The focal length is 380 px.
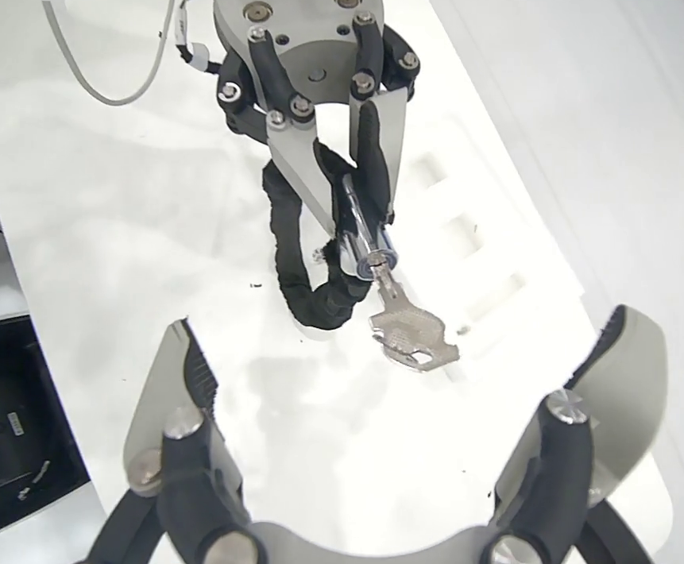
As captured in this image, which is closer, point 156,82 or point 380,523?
point 380,523

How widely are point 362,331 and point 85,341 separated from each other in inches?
10.97

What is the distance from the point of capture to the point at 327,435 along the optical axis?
0.407 meters

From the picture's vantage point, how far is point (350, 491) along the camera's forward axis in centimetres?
39.7

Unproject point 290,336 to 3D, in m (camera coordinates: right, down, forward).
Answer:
(-0.058, 0.060, 0.426)

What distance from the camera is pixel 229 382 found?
1.333 ft

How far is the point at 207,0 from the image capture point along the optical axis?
50.6 centimetres

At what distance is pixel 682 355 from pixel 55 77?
69.71 inches

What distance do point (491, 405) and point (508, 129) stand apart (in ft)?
3.799

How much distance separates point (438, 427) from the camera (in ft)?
1.396

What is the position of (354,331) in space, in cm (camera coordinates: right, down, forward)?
(1.3, 5.7, 43.8)

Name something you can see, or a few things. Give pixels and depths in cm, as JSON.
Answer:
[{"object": "white foam tray", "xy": [518, 229], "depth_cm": 46.9}]

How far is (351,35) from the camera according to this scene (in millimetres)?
168

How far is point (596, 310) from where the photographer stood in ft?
3.856

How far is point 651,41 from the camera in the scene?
5.053 ft

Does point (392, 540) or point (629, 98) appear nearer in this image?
point (392, 540)

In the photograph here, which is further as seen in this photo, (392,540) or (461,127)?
(461,127)

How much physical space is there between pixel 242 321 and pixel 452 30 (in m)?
1.415
